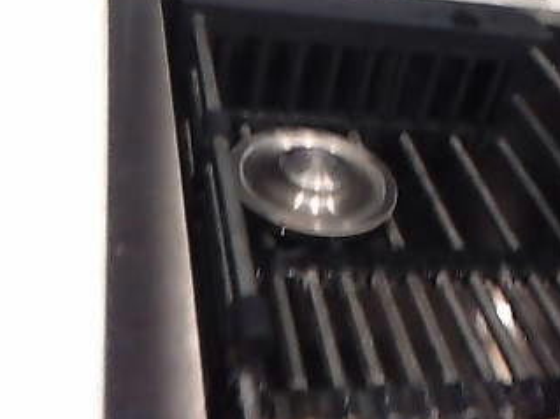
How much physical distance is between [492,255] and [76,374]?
23.0 centimetres

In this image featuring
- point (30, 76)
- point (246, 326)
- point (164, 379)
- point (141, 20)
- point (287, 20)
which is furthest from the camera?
point (287, 20)

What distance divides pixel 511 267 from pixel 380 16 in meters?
0.15

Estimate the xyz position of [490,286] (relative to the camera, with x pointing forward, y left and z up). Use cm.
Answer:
(37.9, -10.1, -3.7)

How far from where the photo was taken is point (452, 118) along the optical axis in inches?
18.20

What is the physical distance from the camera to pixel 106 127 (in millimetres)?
303

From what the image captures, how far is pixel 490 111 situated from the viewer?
463mm

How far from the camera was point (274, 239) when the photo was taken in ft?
1.21

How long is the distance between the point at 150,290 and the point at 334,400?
0.10 meters

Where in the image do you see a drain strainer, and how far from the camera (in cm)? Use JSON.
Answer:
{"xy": [316, 183], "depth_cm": 38.1}

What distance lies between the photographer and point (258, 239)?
37.0cm

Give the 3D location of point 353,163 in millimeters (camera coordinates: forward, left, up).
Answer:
(406, -38, 23)

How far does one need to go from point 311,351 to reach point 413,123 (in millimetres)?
179

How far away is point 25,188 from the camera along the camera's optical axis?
0.879 feet

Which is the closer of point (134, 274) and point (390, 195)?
point (134, 274)

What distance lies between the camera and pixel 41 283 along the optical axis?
9.30 inches

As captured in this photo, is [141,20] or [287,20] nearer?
[141,20]

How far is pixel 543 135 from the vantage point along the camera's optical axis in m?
0.43
